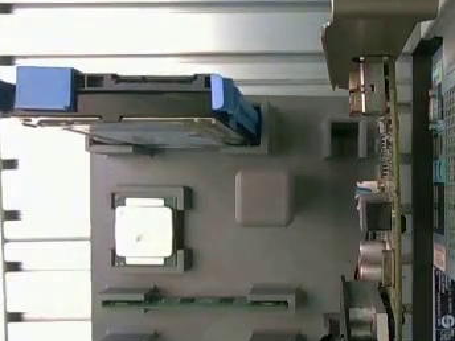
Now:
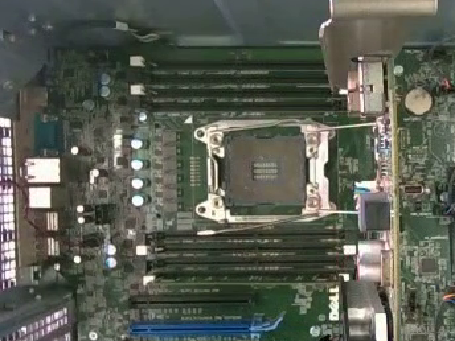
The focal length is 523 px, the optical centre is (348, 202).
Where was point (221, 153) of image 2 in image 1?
out of view
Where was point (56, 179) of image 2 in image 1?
out of view
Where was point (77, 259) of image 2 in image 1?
out of view
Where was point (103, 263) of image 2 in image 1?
out of view
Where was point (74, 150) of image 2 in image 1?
out of view
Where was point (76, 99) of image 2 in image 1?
out of view
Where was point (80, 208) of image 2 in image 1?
out of view
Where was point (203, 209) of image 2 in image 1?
out of view
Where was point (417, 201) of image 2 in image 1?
out of view
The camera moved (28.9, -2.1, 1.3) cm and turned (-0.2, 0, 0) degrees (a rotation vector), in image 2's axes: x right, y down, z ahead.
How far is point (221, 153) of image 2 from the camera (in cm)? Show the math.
In image 1: out of view, so can't triangulate
Depth ≈ 38.2 cm
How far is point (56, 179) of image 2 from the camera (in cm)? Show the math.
In image 1: out of view, so can't triangulate
Depth ≈ 35.2 cm
